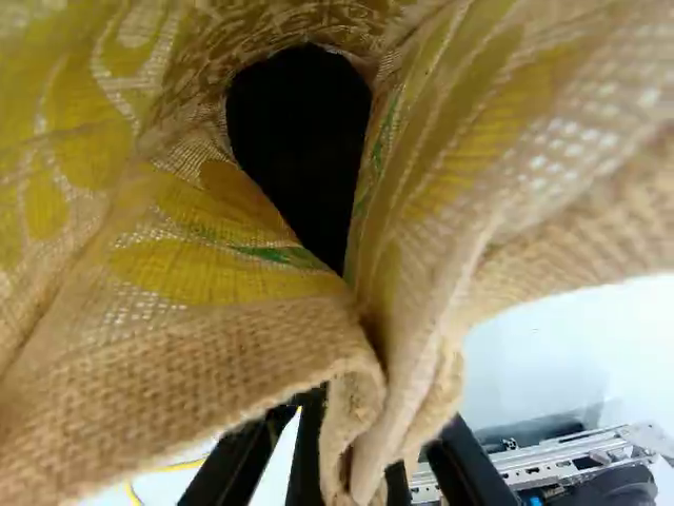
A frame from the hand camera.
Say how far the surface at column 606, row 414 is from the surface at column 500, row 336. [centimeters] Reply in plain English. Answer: From the surface at column 606, row 414 to the surface at column 500, row 336 it is 31.1 centimetres.
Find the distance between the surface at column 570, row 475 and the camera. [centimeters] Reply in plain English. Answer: In this image, the depth of the surface at column 570, row 475 is roughly 39.8 centimetres.
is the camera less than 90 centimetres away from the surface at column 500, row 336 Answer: Yep
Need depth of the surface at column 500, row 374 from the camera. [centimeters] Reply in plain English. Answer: The z-distance from the camera to the surface at column 500, row 374 is 43.0 centimetres.
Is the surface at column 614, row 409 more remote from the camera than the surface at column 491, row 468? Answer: Yep
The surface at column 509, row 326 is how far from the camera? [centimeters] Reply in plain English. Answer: Measured from the camera, the surface at column 509, row 326 is 38.8 centimetres away.
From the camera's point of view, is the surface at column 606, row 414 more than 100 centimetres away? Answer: Nope
